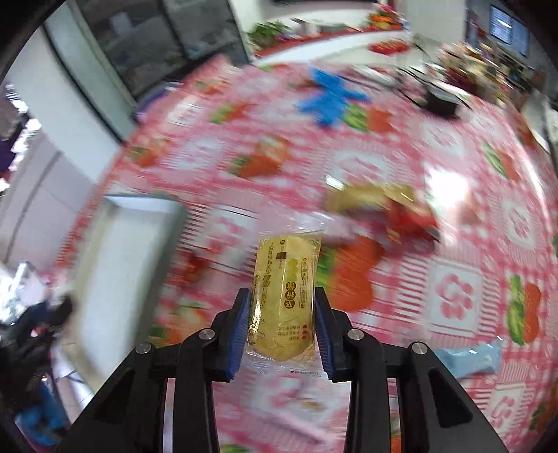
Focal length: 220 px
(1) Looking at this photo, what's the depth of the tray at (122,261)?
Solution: 24.3 centimeters
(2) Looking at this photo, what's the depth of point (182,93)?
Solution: 37.8 centimeters
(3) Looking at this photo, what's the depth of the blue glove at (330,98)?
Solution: 28.8 centimeters
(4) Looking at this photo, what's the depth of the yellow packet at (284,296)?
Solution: 12.4 centimeters
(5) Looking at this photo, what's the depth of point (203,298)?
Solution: 20.3 centimeters
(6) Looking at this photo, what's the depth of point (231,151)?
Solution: 29.4 centimeters
